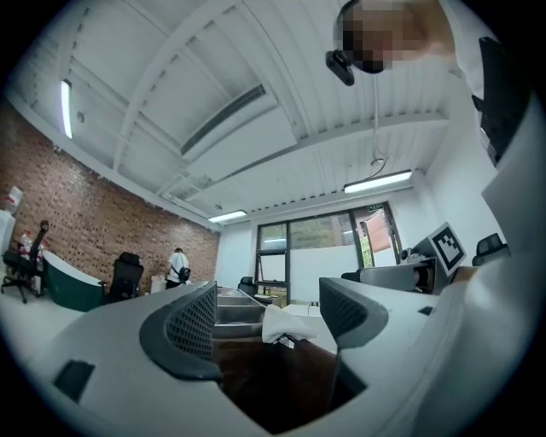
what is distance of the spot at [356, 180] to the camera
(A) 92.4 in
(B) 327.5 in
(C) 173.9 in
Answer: A
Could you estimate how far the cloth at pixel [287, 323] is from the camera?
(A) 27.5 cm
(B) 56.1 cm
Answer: A
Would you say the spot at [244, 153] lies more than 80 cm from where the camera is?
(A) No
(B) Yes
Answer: B
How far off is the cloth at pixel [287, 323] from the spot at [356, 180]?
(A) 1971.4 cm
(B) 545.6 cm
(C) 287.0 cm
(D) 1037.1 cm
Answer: C
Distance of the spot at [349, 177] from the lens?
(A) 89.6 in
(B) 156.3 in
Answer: A
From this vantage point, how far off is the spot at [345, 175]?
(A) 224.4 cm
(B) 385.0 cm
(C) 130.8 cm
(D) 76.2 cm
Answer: A
